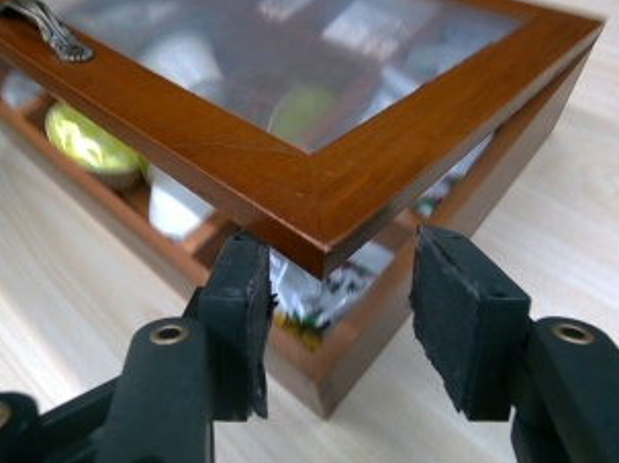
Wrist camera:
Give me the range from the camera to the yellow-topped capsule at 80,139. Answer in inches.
8.1 inches
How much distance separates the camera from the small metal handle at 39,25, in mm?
184 millimetres
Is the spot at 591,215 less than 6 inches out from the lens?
nope
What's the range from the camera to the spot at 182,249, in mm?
153 millimetres
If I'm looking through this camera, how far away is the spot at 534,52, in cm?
18.3 centimetres
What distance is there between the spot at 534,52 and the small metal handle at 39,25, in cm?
20.7 centimetres
